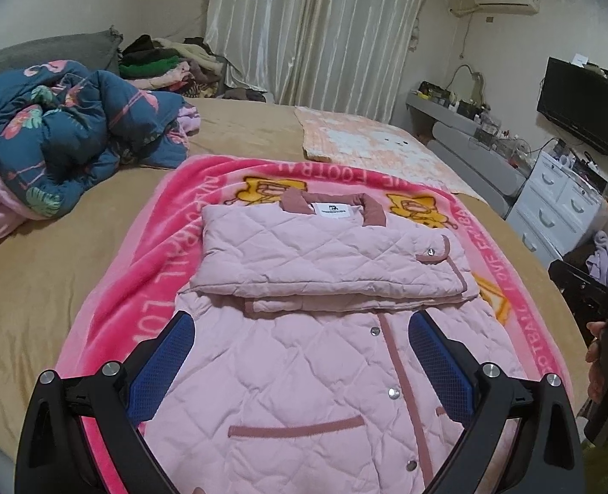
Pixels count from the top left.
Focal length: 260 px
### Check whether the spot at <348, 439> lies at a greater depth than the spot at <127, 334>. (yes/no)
no

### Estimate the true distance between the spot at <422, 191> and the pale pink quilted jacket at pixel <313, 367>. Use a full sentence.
Between the spot at <422, 191> and the pale pink quilted jacket at pixel <313, 367>, the distance is 661 mm.

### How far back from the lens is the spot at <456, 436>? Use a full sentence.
The spot at <456, 436> appears at a camera distance of 219 mm.

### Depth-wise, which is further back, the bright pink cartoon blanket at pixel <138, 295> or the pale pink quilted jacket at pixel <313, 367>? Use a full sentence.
Looking at the bright pink cartoon blanket at pixel <138, 295> and the pale pink quilted jacket at pixel <313, 367>, the one further back is the bright pink cartoon blanket.

